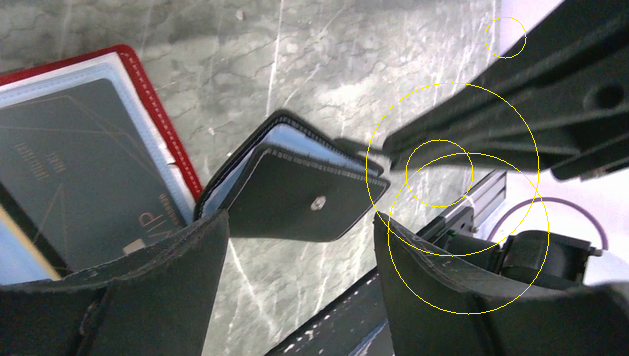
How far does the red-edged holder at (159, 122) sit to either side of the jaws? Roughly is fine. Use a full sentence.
The off-center distance of the red-edged holder at (159, 122) from the gripper centerline is 3 inches to the left.
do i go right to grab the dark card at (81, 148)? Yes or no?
No.
